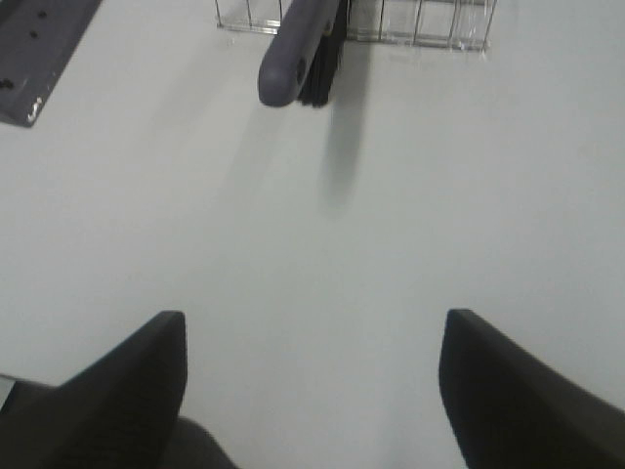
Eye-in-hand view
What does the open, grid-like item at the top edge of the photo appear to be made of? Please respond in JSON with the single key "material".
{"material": "metal wire"}
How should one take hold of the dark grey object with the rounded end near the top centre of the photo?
It should be grasped firmly around its smooth, rounded dark grey section.
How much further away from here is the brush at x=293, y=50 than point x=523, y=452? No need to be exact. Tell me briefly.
Looks like 24 centimeters.
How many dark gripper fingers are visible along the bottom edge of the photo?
There are two dark gripper fingers visible along the bottom edge.
